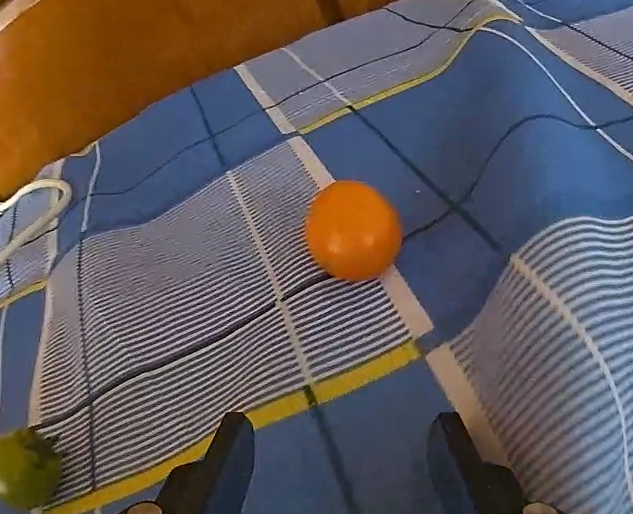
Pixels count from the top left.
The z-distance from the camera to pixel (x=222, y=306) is 192 mm.
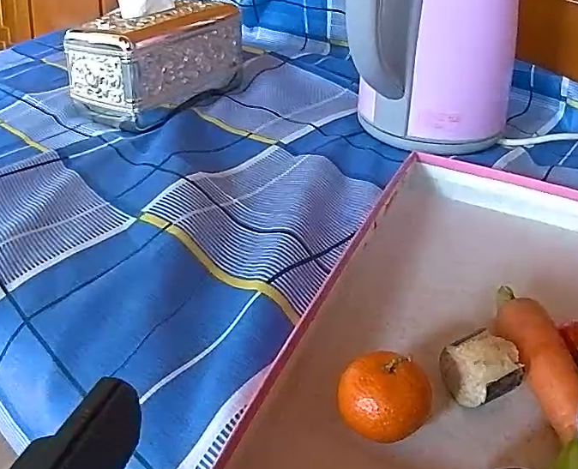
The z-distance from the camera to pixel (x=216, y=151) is 462 mm.
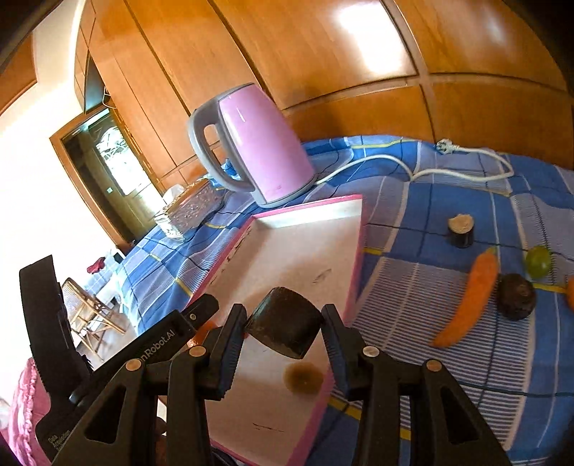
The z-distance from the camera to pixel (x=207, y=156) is 334 mm.
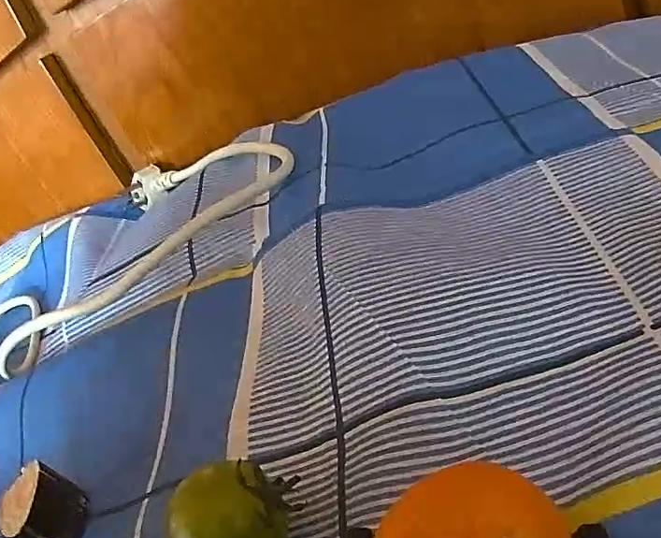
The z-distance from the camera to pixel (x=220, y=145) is 419 mm.
